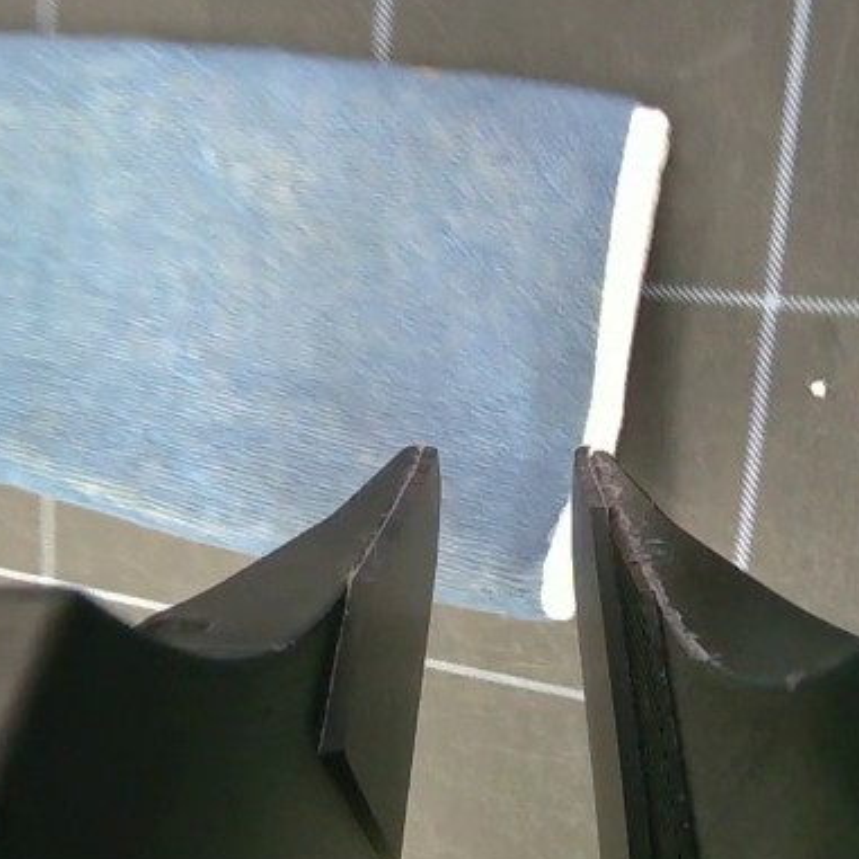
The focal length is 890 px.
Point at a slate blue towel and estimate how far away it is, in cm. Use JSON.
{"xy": [165, 287], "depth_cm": 23.5}
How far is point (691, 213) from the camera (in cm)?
21.3
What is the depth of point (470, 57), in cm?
22.4
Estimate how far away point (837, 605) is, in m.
0.214
